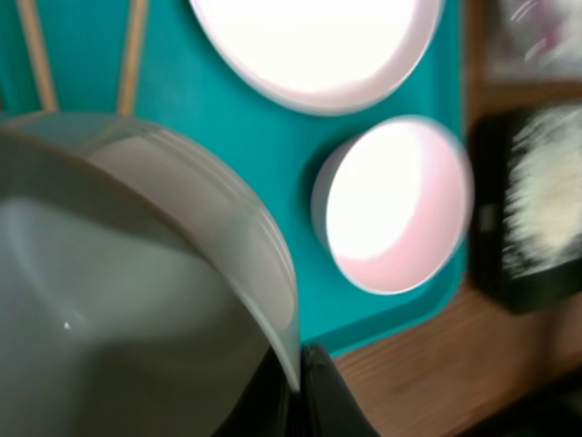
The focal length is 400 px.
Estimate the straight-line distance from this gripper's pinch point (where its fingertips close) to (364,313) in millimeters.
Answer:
247

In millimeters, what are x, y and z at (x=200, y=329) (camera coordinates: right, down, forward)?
(-31, 38, 137)

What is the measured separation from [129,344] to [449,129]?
0.937 feet

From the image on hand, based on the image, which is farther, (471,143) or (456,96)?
(471,143)

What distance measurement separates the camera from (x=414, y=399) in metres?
0.38

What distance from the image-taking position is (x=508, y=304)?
35.6 centimetres

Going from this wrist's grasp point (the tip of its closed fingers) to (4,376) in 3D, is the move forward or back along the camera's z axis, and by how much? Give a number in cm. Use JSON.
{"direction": "forward", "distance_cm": 2.7}

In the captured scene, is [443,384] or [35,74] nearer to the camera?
[35,74]

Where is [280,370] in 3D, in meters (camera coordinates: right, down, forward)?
(-0.002, 0.029, 0.075)

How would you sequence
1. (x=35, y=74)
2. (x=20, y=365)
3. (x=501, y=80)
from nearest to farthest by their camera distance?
1. (x=20, y=365)
2. (x=35, y=74)
3. (x=501, y=80)

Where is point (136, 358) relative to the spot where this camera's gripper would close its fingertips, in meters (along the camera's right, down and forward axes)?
(-0.056, 0.016, 0.045)

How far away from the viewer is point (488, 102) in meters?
0.35

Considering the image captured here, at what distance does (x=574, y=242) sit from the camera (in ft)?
1.42

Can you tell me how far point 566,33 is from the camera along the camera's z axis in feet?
1.09

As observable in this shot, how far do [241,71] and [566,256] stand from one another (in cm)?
41.4

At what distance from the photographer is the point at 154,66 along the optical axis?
0.23 m

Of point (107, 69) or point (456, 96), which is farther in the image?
point (456, 96)

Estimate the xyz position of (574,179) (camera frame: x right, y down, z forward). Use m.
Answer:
(0.303, -0.042, 0.412)

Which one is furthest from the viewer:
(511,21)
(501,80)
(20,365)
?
(501,80)

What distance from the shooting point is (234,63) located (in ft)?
0.76

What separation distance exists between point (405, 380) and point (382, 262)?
139mm

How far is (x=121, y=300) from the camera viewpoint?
0.14 m

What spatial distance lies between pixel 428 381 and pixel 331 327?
0.462 ft

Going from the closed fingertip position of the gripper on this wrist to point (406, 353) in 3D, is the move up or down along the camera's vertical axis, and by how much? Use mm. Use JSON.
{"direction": "down", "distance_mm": 92}

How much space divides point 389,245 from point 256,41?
0.18 meters

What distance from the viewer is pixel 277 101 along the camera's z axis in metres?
0.25

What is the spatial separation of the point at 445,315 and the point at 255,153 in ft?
0.81
